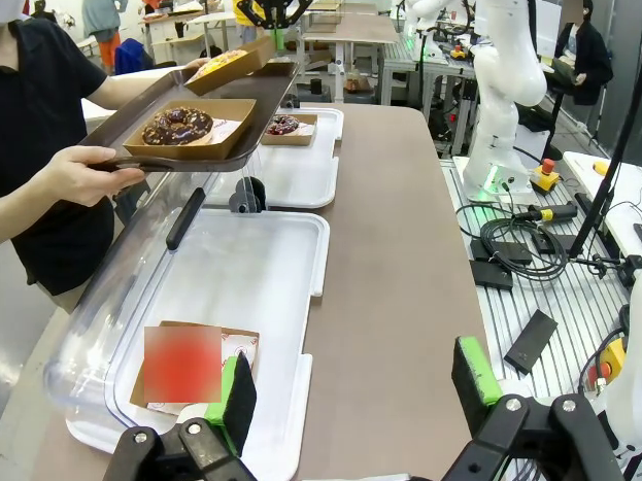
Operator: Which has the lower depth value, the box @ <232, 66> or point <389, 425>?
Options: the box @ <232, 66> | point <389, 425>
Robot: point <389, 425>
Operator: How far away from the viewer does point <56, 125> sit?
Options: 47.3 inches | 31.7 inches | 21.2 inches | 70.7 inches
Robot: 21.2 inches
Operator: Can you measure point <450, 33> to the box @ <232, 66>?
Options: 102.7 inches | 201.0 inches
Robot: 102.7 inches
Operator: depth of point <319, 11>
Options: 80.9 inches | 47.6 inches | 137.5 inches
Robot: 80.9 inches
